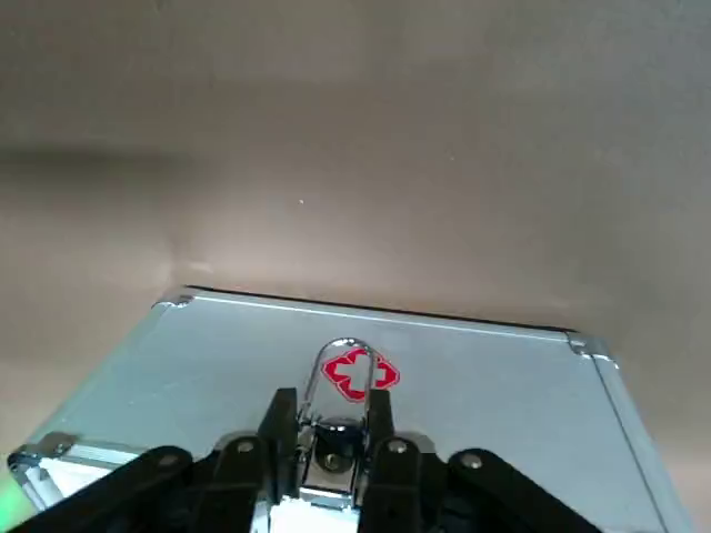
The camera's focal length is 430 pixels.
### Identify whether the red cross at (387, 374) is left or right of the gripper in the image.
Right.

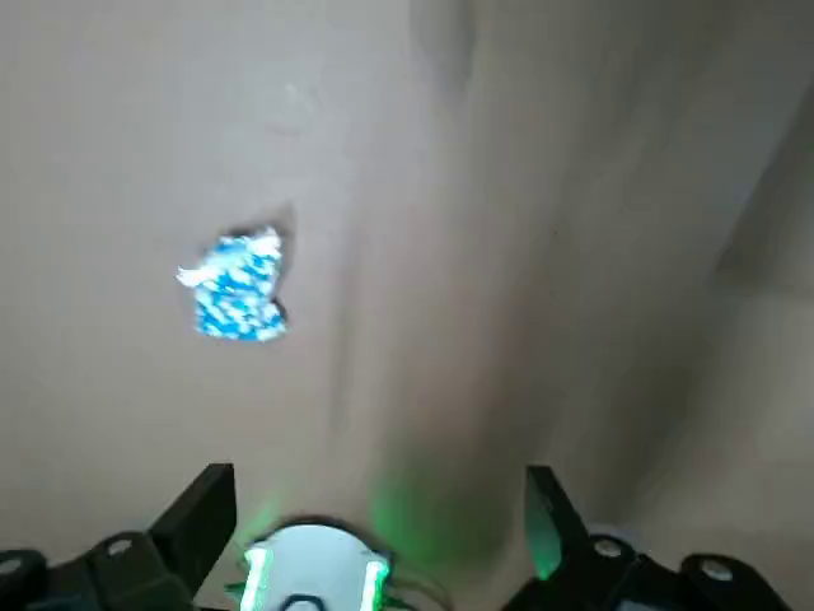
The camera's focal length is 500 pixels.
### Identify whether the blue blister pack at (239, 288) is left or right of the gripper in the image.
Left.

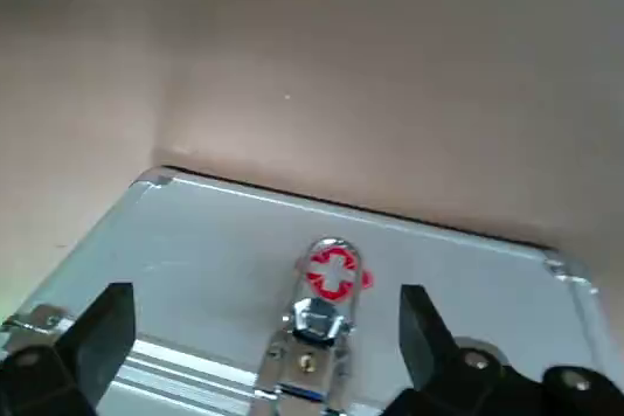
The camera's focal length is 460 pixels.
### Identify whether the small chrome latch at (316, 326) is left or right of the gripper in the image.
Right.

